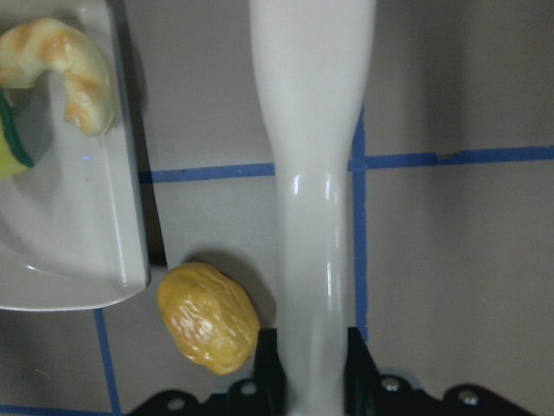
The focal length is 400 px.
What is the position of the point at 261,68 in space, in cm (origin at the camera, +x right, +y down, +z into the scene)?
(-0.5, -4.6, 13.1)

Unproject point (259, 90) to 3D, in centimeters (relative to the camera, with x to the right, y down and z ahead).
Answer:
(-0.6, -4.0, 13.5)

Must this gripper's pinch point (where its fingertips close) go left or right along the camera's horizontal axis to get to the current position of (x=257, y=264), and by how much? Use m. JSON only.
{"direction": "left", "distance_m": 0.029}

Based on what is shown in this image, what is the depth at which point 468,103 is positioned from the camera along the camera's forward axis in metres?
0.28

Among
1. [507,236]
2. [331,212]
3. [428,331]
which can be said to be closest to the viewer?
[331,212]

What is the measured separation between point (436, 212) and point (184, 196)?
196 millimetres

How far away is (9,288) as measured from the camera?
360mm

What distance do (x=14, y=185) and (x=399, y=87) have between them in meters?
0.33

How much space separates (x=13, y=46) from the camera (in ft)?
0.90

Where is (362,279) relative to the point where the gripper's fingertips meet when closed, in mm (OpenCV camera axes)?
(55, -2, 160)

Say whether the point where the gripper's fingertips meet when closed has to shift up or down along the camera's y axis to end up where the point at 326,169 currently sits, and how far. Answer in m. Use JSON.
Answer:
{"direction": "up", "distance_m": 0.071}

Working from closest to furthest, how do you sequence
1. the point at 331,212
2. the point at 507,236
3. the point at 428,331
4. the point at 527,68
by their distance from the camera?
1. the point at 331,212
2. the point at 527,68
3. the point at 507,236
4. the point at 428,331

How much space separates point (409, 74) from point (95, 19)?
234 millimetres

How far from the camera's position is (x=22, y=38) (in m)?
0.27

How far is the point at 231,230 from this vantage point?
32.9cm

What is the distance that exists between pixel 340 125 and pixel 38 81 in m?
0.29

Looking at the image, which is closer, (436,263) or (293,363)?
(293,363)

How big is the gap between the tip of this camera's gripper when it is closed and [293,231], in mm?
59

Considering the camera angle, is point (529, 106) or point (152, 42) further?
point (152, 42)

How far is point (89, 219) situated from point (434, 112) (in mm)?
291

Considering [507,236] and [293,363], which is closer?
[293,363]

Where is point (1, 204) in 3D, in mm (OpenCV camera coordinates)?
(-249, -5, 361)

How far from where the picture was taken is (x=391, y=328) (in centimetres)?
32.6

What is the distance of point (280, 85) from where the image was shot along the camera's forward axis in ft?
0.42

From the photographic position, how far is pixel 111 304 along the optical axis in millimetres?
344

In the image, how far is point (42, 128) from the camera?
1.088 feet

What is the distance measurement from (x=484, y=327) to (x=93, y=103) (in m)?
0.33
